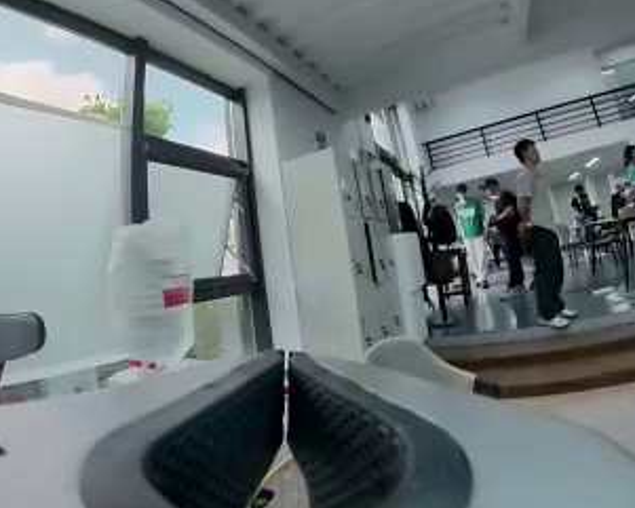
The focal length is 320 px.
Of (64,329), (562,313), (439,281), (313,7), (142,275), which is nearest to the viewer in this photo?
(142,275)

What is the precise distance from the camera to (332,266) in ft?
6.403

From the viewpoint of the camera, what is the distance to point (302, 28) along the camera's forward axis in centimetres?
201.9

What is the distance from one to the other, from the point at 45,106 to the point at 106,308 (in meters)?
1.037

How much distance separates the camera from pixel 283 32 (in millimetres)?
2039

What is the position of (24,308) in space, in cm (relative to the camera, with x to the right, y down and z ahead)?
(-122.3, 28.5, 106.8)

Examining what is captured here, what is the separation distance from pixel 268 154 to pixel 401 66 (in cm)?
172.1

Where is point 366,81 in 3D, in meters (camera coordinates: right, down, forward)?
(0.511, -1.714, 2.905)

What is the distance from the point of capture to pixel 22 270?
1070 millimetres

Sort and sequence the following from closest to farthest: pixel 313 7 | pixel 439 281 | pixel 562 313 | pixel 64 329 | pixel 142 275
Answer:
pixel 142 275
pixel 64 329
pixel 313 7
pixel 562 313
pixel 439 281

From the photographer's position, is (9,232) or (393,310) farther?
(393,310)

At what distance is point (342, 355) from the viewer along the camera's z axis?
1939 mm

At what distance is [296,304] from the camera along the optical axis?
82.45 inches

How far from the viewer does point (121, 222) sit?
148.4 centimetres

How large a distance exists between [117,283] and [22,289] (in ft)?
2.126

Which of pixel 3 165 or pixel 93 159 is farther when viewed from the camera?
pixel 93 159

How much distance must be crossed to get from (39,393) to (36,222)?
75.1cm

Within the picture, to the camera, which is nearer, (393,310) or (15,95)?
(15,95)

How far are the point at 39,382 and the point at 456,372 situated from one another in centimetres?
172.0

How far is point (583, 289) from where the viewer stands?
10.171ft

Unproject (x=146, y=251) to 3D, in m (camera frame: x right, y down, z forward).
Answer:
(-0.519, 0.006, 0.910)

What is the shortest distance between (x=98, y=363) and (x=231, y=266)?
1052mm

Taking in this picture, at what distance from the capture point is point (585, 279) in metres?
3.524
